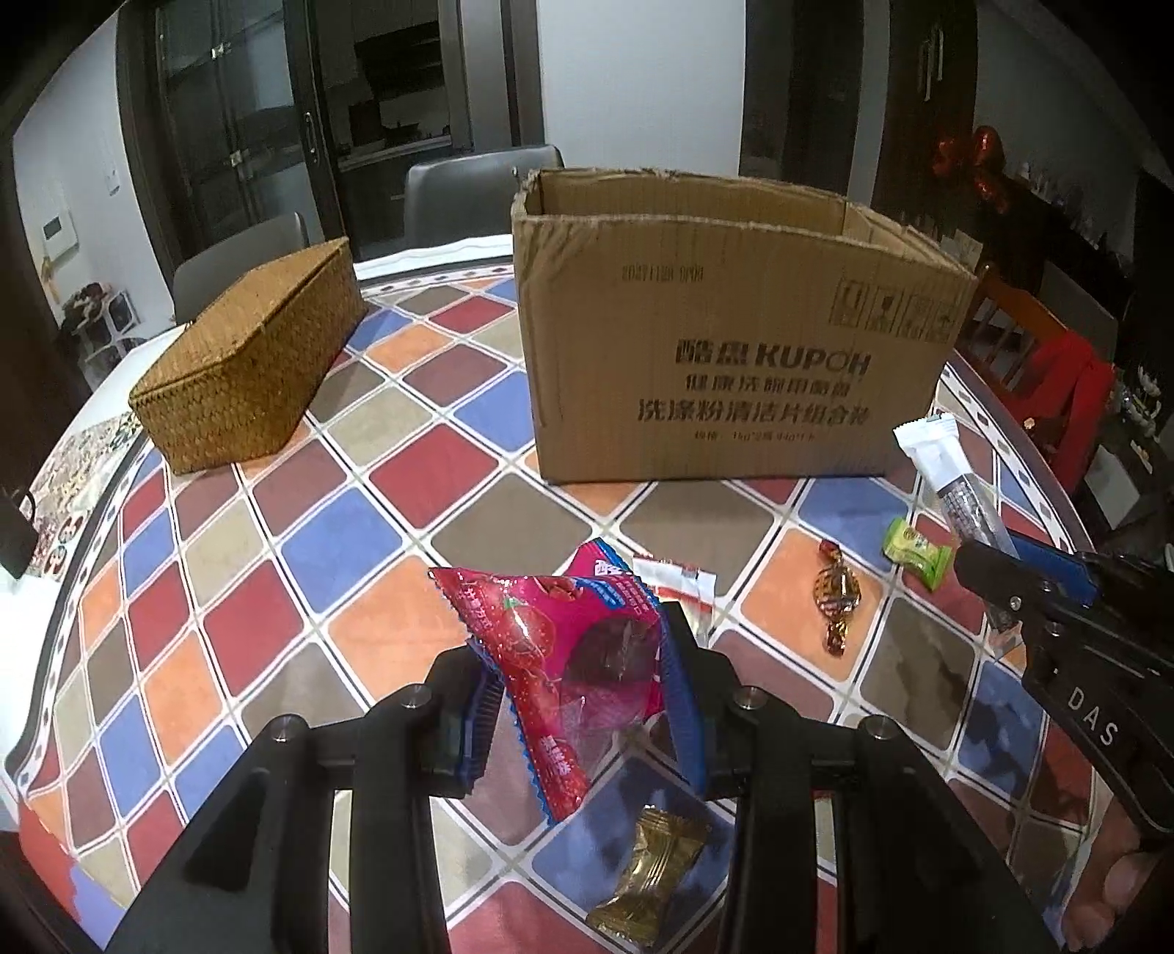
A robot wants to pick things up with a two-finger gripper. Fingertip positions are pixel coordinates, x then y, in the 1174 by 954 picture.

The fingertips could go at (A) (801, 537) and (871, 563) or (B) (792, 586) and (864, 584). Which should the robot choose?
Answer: B

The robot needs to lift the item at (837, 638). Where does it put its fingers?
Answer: [[798, 598], [864, 591]]

